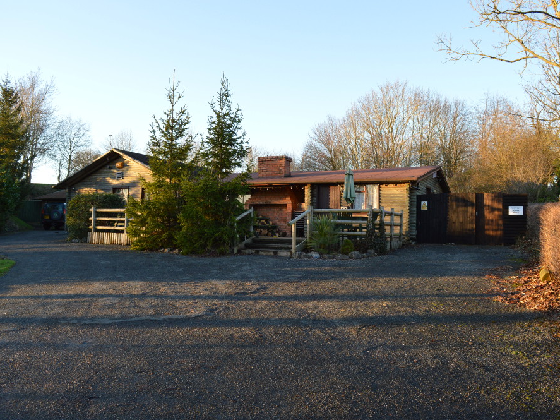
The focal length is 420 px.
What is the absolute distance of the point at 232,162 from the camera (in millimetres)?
13542

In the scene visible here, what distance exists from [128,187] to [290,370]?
2121 cm

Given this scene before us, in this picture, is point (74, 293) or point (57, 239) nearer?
point (74, 293)

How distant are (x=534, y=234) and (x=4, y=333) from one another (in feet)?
47.6

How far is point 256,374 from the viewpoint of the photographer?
12.4ft

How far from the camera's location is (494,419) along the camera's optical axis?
3.02m

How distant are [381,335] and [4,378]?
382cm

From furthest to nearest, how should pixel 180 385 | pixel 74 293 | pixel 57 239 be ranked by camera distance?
pixel 57 239 → pixel 74 293 → pixel 180 385

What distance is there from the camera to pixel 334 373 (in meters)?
3.84

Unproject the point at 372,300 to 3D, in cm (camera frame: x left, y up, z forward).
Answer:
(-146, -143, 660)

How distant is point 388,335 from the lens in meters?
4.93

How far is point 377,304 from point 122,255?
916 centimetres

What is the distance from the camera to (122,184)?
23.2m

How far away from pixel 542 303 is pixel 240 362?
465 cm

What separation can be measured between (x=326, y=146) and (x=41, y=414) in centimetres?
3713

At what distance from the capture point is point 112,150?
22703 mm

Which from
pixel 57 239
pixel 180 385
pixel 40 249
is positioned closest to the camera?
pixel 180 385

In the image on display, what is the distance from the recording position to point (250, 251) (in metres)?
13.2

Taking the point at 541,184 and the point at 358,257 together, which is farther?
the point at 541,184

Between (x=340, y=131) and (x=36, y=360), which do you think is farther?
(x=340, y=131)

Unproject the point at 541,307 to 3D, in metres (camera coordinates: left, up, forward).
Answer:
(-3.71, -1.38, 5.90)

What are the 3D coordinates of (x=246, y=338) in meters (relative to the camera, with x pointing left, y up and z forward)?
(0.38, -1.47, 4.78)

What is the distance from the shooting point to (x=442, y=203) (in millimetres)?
17454
